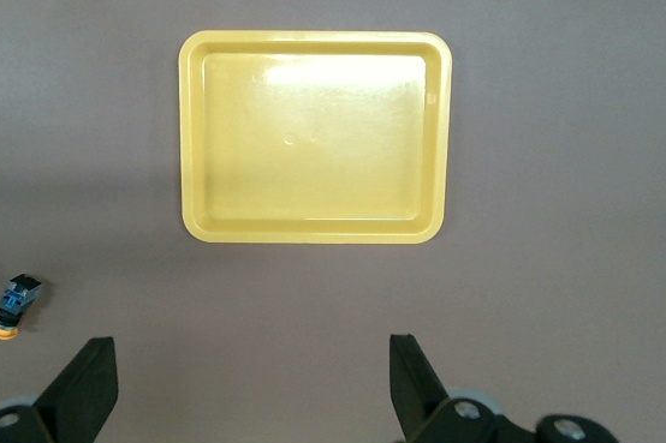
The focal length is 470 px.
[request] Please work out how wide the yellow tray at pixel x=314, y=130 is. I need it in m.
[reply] 0.33 metres.
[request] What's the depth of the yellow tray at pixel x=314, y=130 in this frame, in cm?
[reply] 60 centimetres.
